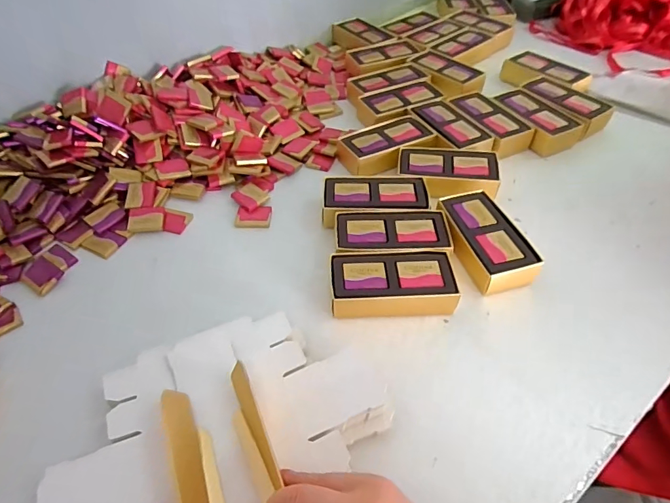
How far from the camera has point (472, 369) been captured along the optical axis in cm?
37.9

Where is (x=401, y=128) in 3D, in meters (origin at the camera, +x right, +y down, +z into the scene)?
(0.085, -0.159, 0.578)

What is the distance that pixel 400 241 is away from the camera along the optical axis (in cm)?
43.6

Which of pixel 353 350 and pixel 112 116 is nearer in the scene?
pixel 353 350

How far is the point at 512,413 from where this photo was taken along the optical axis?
35.2cm

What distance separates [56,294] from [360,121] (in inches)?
17.59

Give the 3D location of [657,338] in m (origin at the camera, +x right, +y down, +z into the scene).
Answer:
(0.284, 0.078, 0.397)

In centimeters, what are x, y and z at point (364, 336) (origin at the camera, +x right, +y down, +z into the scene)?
(2.6, 7.7, 38.7)

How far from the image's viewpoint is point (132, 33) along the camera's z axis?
2.259ft

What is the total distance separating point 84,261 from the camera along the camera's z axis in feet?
1.47

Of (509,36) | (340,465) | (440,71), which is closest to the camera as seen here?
(340,465)

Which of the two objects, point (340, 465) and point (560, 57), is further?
point (560, 57)

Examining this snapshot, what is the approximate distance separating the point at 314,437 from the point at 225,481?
0.07m

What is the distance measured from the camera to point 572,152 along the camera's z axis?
584mm

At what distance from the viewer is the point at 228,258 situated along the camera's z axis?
46.5 centimetres

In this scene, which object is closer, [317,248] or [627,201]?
[317,248]

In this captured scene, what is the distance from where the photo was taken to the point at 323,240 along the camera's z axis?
0.48m

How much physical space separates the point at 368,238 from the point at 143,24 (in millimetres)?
558

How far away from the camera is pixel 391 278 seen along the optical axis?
1.325 ft

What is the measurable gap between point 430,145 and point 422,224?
151 mm

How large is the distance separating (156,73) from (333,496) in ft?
2.00

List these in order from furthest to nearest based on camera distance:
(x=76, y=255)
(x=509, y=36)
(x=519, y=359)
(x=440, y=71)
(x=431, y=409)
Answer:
(x=509, y=36)
(x=440, y=71)
(x=76, y=255)
(x=519, y=359)
(x=431, y=409)

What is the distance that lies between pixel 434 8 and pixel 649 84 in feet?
1.46
